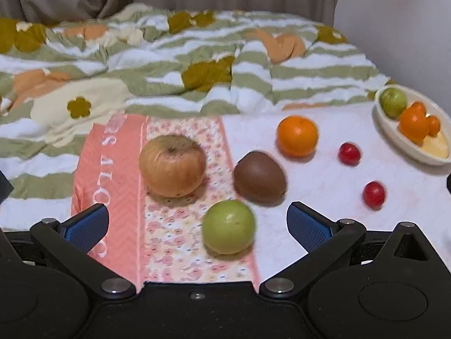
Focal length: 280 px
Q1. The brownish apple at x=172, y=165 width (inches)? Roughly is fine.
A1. About 3 inches

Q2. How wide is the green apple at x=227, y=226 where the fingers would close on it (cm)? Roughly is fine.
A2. About 5 centimeters

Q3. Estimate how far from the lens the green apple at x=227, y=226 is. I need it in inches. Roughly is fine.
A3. About 9 inches

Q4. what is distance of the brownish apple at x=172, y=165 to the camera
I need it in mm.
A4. About 272 millimeters

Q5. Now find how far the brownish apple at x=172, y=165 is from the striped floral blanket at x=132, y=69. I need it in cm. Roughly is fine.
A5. About 66 centimeters

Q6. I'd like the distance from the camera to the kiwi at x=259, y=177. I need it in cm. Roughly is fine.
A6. About 29 centimeters

